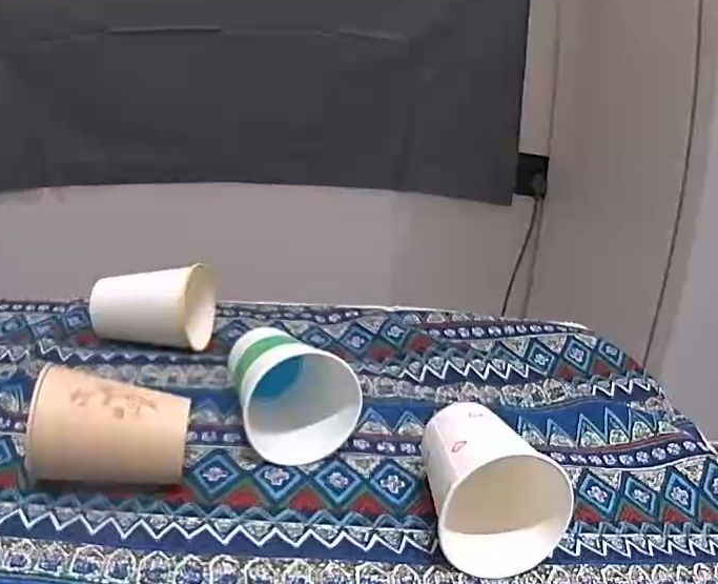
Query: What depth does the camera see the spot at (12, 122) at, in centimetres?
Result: Somewhere near 111.3 centimetres.
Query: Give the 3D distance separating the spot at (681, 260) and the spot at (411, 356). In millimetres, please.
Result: I'd say 550 millimetres.
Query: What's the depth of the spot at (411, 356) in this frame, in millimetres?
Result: 555 millimetres from the camera.
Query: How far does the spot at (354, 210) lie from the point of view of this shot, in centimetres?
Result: It's about 128.9 centimetres away.
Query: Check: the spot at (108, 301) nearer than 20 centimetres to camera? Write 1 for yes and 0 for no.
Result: 0
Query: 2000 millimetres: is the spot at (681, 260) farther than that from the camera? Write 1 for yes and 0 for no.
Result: 0
